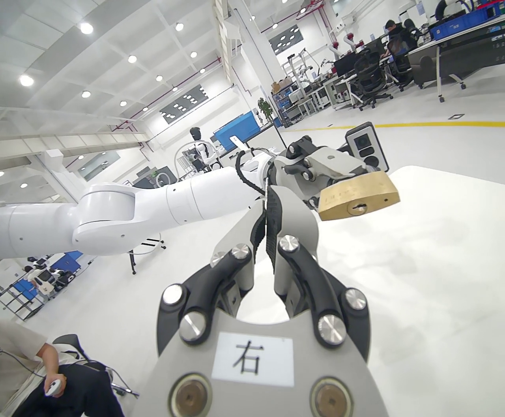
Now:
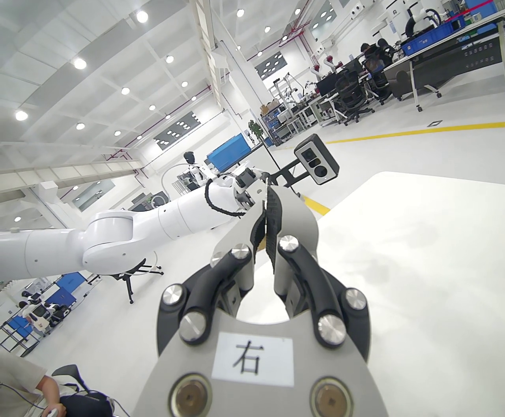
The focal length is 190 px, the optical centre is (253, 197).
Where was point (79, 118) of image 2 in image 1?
[85, 85]
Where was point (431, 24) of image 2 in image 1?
[463, 9]
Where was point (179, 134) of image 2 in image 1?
[186, 108]
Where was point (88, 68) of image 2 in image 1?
[95, 33]
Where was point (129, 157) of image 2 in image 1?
[134, 129]
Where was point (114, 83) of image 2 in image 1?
[121, 50]
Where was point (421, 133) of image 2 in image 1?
[441, 125]
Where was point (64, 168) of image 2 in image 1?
[70, 137]
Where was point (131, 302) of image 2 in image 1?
[134, 273]
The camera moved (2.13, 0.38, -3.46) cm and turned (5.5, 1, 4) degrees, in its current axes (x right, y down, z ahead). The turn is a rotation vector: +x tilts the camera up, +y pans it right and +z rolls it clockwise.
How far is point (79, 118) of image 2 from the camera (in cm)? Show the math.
Same point in image 1: (85, 85)
Lens distortion: too large to triangulate
Depth by eye ≈ 384.0 cm
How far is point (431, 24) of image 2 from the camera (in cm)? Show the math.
Same point in image 1: (463, 9)
Lens distortion: too large to triangulate
Depth by eye ≈ 212.3 cm
